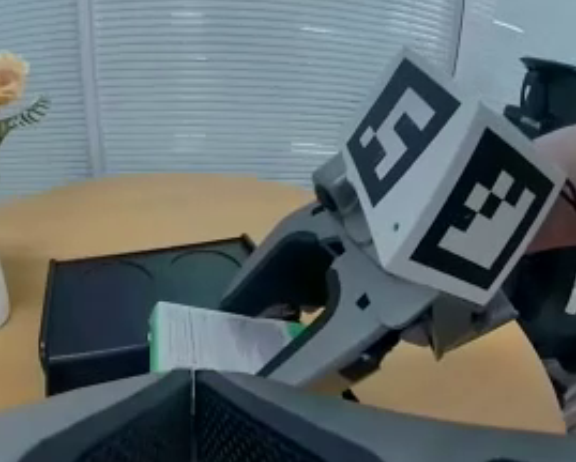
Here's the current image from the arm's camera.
From where the picture was taken, the spot at pixel 243,326 is about 0.229 m away.
Between the spot at pixel 215,296 and the spot at pixel 373,332, the more distant from the lens is the spot at pixel 215,296.
Measured from the camera, the spot at pixel 296,174 is 1.049 m away.
The range from the camera to the spot at pixel 161,358 is 0.175 m.
The vector from the spot at pixel 369,3 to the spot at pixel 373,332 has a length of 1.003 m.
Relative to the camera, the spot at pixel 131,232 sits at a depth of 0.521 m.
